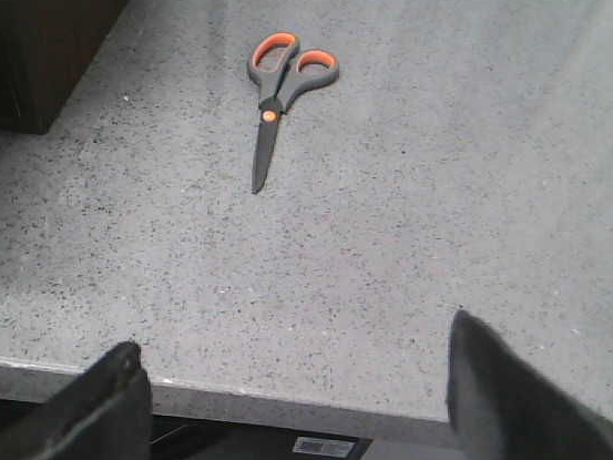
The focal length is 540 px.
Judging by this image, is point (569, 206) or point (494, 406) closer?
point (494, 406)

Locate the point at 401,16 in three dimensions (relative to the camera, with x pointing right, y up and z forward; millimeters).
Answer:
(100, 226, 581)

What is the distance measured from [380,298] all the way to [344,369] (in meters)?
0.055

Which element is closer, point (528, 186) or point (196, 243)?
point (196, 243)

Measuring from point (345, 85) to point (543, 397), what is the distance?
0.424 meters

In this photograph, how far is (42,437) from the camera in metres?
0.076

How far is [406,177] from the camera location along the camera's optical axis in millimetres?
416

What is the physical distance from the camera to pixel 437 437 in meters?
0.310

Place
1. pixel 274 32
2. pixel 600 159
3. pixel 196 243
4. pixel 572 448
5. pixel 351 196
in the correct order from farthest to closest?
pixel 274 32 → pixel 600 159 → pixel 351 196 → pixel 196 243 → pixel 572 448

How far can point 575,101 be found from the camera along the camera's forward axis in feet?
1.709

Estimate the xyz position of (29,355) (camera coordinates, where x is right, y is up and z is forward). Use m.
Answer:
(-0.144, -0.065, 0.282)

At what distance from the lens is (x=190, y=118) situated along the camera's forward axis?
421 mm

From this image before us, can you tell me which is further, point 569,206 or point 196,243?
point 569,206

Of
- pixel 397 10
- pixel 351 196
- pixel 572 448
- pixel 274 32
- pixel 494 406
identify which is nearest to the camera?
pixel 572 448

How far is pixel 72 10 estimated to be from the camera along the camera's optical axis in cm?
39.2

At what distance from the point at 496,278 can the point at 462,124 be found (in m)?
0.161

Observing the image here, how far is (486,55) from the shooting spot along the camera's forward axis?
552mm

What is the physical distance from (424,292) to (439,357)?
0.148ft

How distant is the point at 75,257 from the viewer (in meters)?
0.323

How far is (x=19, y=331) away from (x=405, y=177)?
0.277 meters

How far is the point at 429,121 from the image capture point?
466mm

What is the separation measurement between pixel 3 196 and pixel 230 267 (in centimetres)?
15.1

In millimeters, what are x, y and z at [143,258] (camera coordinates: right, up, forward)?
(-99, -18, 330)
